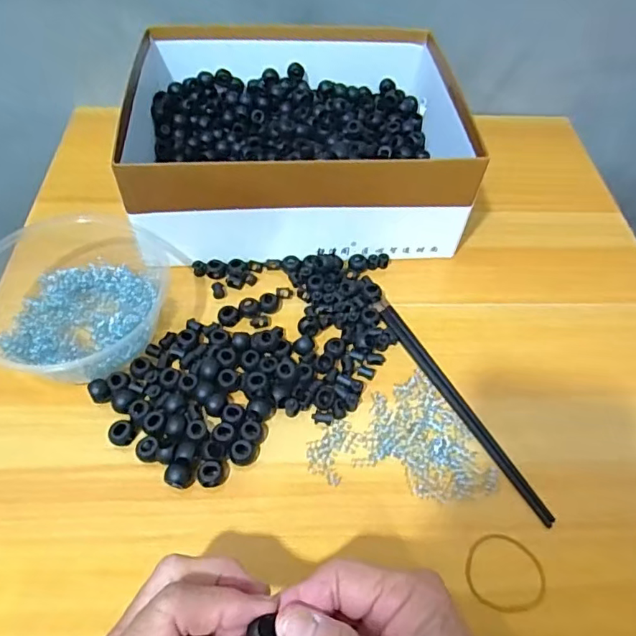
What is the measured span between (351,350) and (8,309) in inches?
11.60

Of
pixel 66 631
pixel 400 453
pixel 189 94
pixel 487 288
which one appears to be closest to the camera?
pixel 66 631

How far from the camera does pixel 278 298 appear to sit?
43.9 cm

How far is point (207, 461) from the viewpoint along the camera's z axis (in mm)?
343

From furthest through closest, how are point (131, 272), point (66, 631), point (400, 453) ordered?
point (131, 272) > point (400, 453) > point (66, 631)

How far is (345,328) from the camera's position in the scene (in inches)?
16.69

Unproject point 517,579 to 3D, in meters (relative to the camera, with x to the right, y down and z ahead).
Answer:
(0.125, 0.165, 0.322)

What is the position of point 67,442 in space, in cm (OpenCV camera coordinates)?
(-17.5, 8.7, 35.7)

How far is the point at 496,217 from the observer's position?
1.734 feet

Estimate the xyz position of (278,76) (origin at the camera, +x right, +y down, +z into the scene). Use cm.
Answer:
(-4.2, -25.6, 54.1)

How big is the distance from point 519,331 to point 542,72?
0.36 meters

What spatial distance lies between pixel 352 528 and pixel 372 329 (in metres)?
0.16

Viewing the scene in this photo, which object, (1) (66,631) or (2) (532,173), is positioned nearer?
(1) (66,631)

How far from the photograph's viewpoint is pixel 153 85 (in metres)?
0.53

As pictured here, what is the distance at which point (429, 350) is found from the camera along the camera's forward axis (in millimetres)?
420

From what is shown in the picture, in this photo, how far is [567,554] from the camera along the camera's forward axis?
1.091 ft

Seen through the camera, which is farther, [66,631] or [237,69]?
[237,69]

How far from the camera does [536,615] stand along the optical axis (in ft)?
1.02

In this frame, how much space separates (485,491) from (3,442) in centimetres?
33.7

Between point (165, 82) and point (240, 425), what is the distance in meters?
0.38

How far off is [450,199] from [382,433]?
0.20 meters

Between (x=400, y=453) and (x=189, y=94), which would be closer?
(x=400, y=453)

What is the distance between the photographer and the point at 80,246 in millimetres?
475
